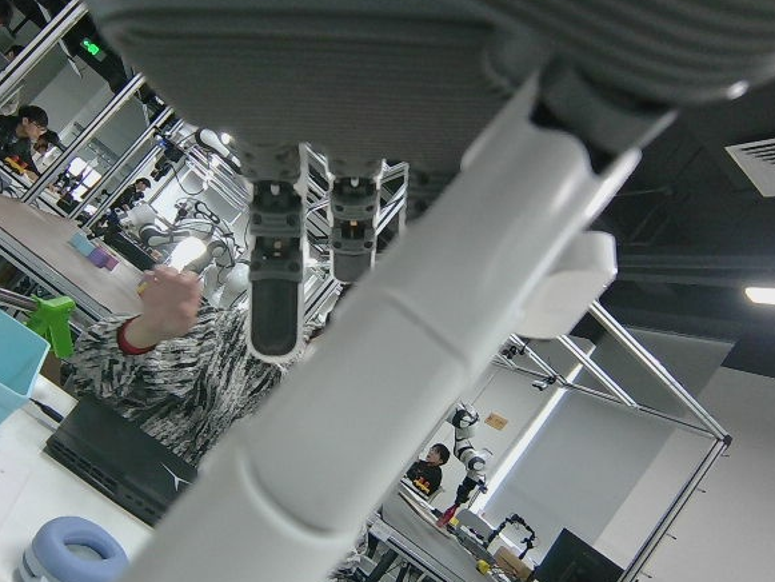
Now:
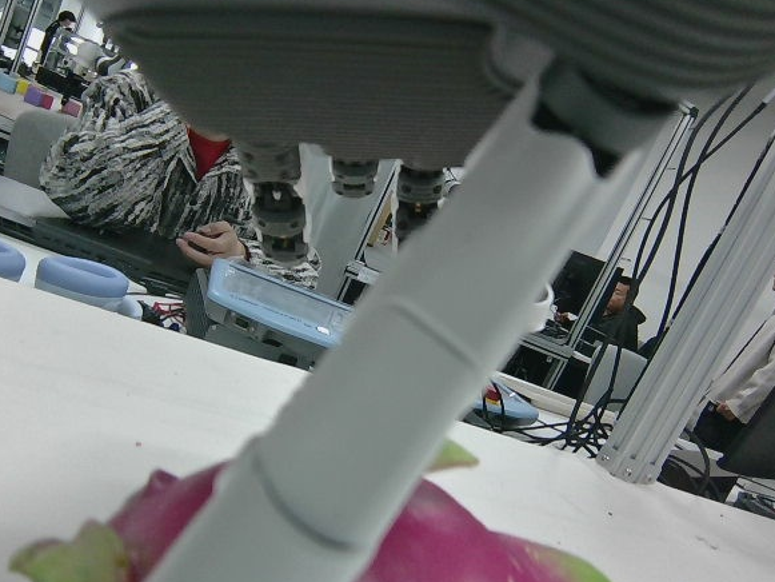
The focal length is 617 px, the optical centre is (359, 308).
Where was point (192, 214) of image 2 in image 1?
hidden
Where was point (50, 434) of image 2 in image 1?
out of view
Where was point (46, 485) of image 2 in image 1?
out of view
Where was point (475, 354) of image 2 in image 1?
moved
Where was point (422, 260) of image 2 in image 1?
moved
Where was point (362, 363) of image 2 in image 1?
moved
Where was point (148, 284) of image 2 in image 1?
hidden
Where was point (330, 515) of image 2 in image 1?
moved
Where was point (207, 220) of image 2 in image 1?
hidden
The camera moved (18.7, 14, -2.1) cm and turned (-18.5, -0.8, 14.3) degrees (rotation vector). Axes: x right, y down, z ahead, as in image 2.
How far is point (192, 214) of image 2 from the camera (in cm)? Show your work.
Same point in image 1: hidden, so can't triangulate
Depth by eye ≈ 117.7 cm
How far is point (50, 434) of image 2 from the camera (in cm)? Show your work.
Same point in image 1: out of view, so can't triangulate
Depth by eye ≈ 29.7 cm
